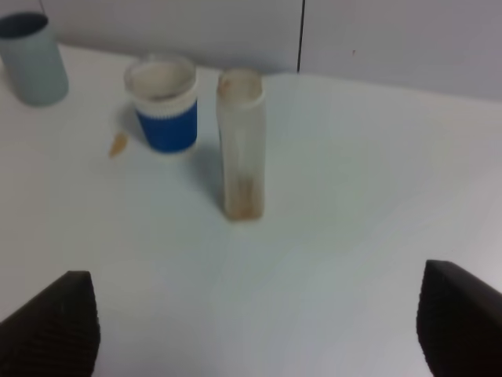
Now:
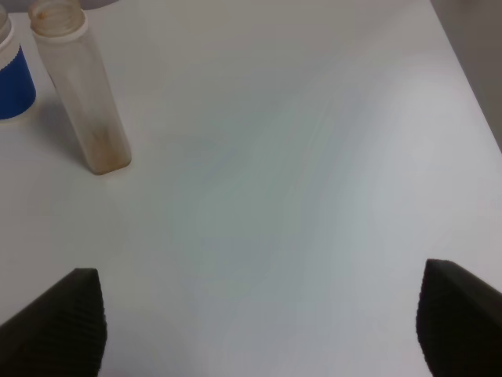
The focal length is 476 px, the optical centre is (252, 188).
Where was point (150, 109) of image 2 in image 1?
[290, 172]
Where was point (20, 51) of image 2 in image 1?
[195, 102]
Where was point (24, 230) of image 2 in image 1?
[160, 255]
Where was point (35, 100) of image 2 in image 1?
[195, 142]
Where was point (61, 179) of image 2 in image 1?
[200, 217]
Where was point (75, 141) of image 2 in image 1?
[219, 187]
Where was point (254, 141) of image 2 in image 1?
[381, 226]
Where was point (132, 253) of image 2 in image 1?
[245, 302]
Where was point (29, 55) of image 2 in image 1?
[198, 102]
